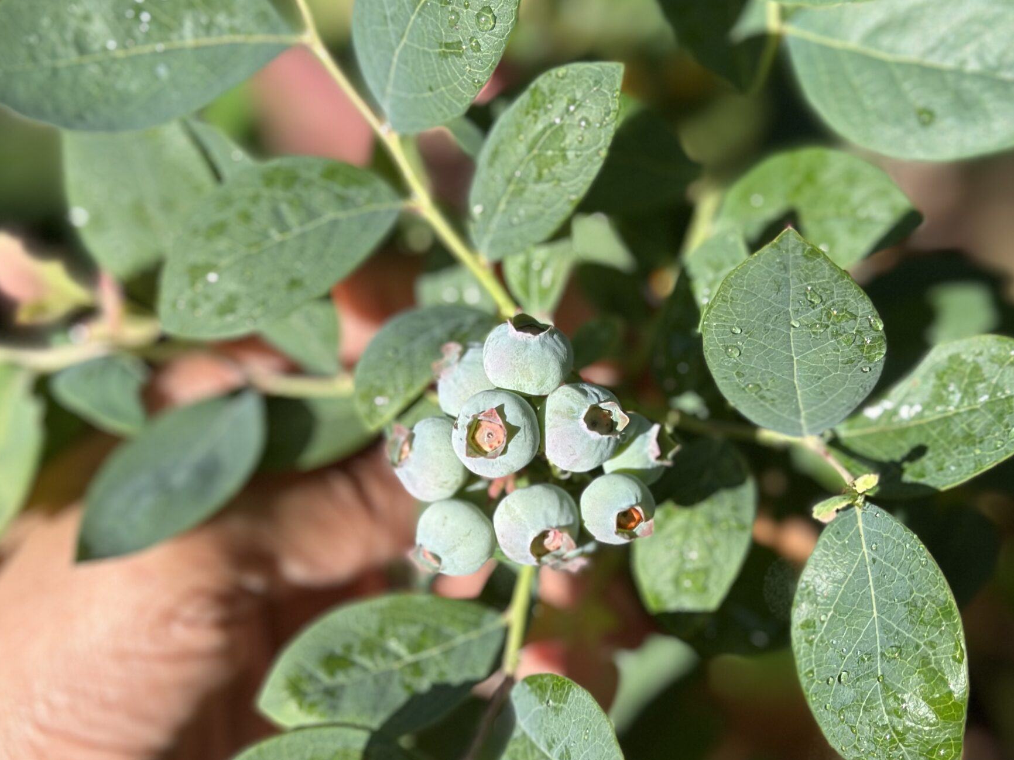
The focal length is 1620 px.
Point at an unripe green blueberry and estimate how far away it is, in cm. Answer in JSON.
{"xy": [582, 427], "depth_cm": 20.4}
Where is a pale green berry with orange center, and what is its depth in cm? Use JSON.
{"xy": [537, 526], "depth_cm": 20.8}
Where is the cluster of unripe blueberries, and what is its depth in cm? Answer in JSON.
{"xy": [507, 453], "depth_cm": 20.5}
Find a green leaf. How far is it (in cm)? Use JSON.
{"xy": [113, 50], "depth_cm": 24.0}
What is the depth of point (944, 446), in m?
0.221
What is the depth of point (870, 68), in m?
0.256
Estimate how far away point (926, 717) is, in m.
0.205
